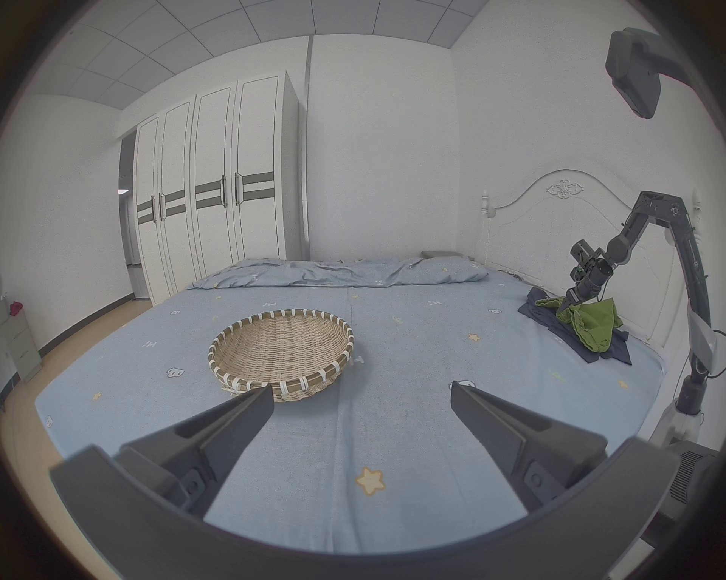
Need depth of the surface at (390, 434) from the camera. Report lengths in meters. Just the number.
0.245
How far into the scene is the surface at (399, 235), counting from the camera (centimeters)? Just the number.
188.8
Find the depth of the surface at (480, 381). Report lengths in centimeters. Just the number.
33.0
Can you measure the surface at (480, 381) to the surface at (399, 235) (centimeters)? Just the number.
172.2
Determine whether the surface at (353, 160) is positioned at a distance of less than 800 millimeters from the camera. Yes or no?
No.
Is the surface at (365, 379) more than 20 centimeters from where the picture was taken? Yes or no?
Yes.
